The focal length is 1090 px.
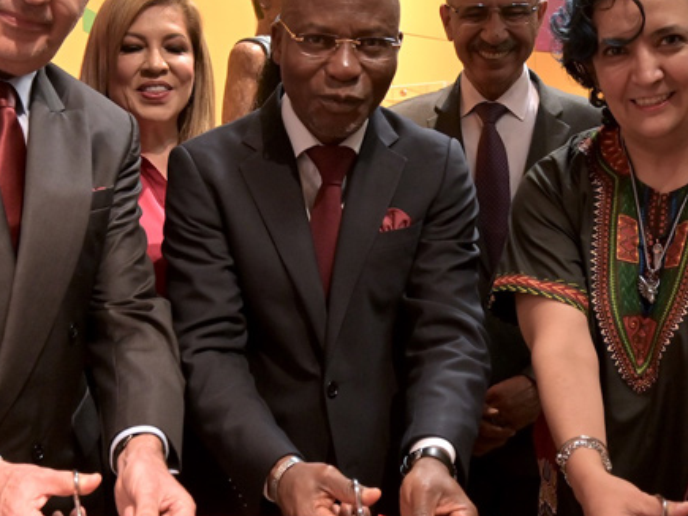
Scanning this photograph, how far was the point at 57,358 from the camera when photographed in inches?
71.4

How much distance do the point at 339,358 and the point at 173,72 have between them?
1.01m

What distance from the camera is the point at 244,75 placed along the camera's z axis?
296cm

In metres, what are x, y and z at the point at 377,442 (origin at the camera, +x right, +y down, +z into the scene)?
(0.06, 0.34, 2.01)

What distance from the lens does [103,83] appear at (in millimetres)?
2656

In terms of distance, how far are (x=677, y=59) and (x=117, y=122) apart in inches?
39.0

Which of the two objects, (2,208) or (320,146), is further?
(320,146)

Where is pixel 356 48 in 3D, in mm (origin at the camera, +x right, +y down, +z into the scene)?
(23, -389, 2017)

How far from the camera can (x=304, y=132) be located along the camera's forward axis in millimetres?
2072

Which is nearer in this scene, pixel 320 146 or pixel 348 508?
pixel 348 508

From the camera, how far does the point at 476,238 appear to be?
2.22 metres

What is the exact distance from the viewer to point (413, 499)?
1.77m

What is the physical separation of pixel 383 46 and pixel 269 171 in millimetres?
317

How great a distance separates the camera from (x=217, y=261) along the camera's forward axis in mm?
2007

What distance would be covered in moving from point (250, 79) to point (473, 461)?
1174mm

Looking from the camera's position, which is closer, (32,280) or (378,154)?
(32,280)

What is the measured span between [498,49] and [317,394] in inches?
43.8

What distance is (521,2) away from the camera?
2693mm

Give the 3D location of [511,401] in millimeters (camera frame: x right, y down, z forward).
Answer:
(360, 308, 2367)

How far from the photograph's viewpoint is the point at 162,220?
2474mm

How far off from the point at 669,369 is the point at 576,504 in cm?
30
